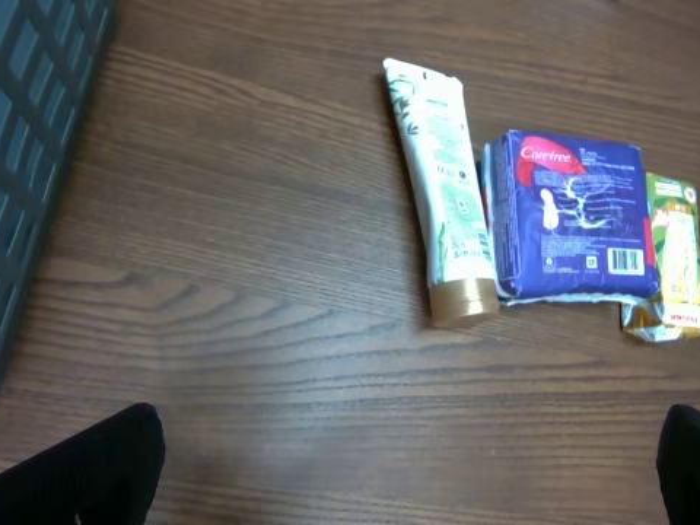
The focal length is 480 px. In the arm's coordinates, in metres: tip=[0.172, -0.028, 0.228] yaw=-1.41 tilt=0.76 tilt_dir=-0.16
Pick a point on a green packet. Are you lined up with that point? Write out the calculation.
Green packet: pixel (665, 318)
Where the gripper would land if lowered vertically: (299, 398)
Error right in the image ≈ 0.272 m
Error up in the image ≈ 0.061 m
Image right, in the arm's axes = (cos(yaw), sin(yaw)) = (cos(-1.41), sin(-1.41)) = (0.160, -0.987)
Image up, in the arm's axes = (-sin(yaw), cos(yaw)) = (0.987, 0.160)
Move = error right · image right + error up · image up = 0.272 · (0.160, -0.987) + 0.061 · (0.987, 0.160) = (0.104, -0.259) m
Goal = tip + move = (0.172, -0.028) + (0.104, -0.259) = (0.276, -0.287) m
Distance to move = √(0.104² + (-0.259)²) = 0.279 m
Lined up (within 0.02 m)? 0.279 ≥ 0.02, so no
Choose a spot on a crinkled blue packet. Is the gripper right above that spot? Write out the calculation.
Crinkled blue packet: pixel (565, 181)
Where the gripper would land if lowered vertically: (299, 398)
Error right in the image ≈ 0.177 m
Error up in the image ≈ 0.156 m
Image right, in the arm's axes = (cos(yaw), sin(yaw)) = (cos(-1.41), sin(-1.41)) = (0.160, -0.987)
Image up, in the arm's axes = (-sin(yaw), cos(yaw)) = (0.987, 0.160)
Move = error right · image right + error up · image up = 0.177 · (0.160, -0.987) + 0.156 · (0.987, 0.160) = (0.182, -0.150) m
Goal = tip + move = (0.172, -0.028) + (0.182, -0.150) = (0.354, -0.178) m
Distance to move = √(0.182² + (-0.150)²) = 0.236 m
Lined up (within 0.02 m)? 0.236 ≥ 0.02, so no
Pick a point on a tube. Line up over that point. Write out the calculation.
Tube: pixel (425, 92)
Where the gripper would land if lowered vertically: (299, 398)
Error right in the image ≈ 0.079 m
Error up in the image ≈ 0.229 m
Image right, in the arm's axes = (cos(yaw), sin(yaw)) = (cos(-1.41), sin(-1.41)) = (0.160, -0.987)
Image up, in the arm's axes = (-sin(yaw), cos(yaw)) = (0.987, 0.160)
Move = error right · image right + error up · image up = 0.079 · (0.160, -0.987) + 0.229 · (0.987, 0.160) = (0.239, -0.041) m
Goal = tip + move = (0.172, -0.028) + (0.239, -0.041) = (0.411, -0.069) m
Distance to move = √(0.239² + (-0.041)²) = 0.242 m
Lined up already (within 0.02 m)? 0.242 ≥ 0.02, so no
